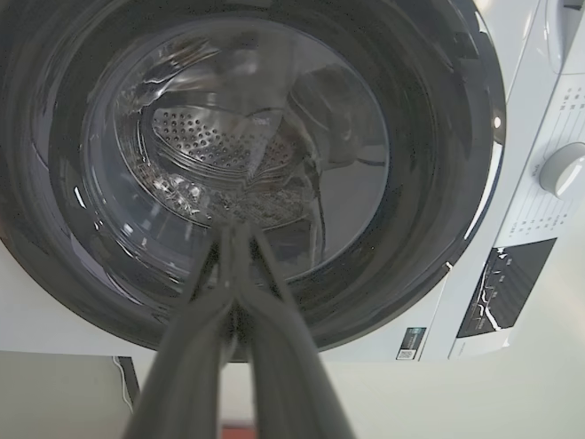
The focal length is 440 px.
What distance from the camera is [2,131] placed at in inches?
13.35

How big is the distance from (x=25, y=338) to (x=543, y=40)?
66.1 centimetres

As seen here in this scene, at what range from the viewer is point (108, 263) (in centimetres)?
41.4

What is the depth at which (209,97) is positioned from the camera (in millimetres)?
387

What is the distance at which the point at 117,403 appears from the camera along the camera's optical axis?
3.750 feet

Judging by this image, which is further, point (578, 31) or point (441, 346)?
point (441, 346)

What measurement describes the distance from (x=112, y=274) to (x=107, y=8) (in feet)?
0.824

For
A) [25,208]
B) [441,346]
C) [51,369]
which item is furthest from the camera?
[51,369]

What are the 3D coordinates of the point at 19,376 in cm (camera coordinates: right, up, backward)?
(-47.6, -27.6, -71.7)

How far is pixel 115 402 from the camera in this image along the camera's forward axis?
1.131 m

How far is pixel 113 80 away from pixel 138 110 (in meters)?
0.039

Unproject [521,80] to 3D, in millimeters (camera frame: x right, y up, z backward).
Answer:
(205, 126, -400)

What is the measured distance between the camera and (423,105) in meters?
0.370

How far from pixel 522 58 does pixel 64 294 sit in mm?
485

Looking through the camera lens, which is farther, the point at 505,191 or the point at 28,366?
the point at 28,366

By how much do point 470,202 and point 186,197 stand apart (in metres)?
0.279

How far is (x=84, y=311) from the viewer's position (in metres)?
0.431

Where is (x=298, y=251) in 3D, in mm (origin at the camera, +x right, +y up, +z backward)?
(5, -35, -484)

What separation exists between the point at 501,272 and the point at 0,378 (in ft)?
2.492

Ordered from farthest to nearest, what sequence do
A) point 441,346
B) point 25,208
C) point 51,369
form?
point 51,369
point 441,346
point 25,208

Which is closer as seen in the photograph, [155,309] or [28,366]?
[155,309]

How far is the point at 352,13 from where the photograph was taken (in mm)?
318

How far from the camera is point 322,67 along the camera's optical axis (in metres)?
0.364
